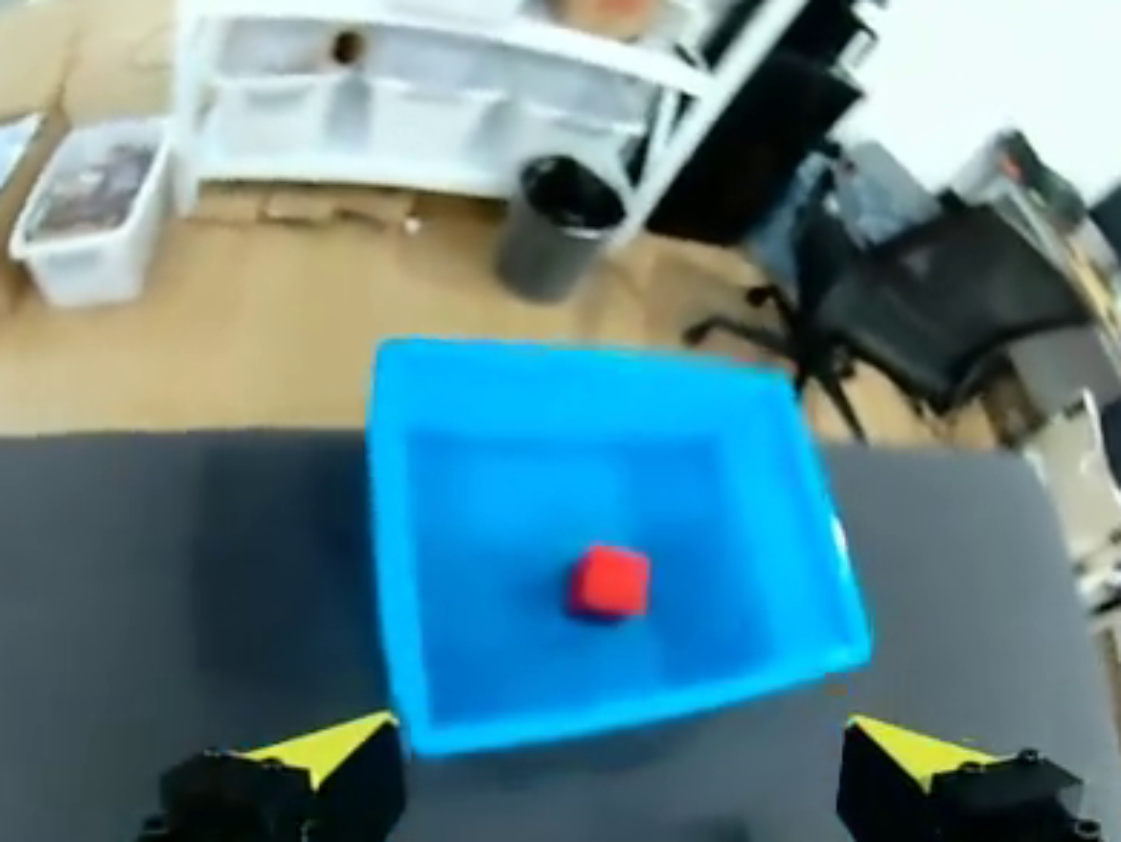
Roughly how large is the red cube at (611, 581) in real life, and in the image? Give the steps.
Actual size ≈ 3.7 cm
Edge pixels: (570, 581), (648, 581)
Apparent size = 648 − 570 = 78 px
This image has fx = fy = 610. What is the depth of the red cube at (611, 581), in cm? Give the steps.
Distance from the camera = focal length × actual size / apparent size = 610 × 3.7 / 78 = 28.9 cm
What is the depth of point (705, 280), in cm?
165.8
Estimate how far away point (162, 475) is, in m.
0.23
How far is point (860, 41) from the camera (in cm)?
116.1
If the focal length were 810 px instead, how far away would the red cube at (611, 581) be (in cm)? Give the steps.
Distance from the camera = focal length × actual size / apparent size = 810 × 3.7 / 78 = 38.4 cm
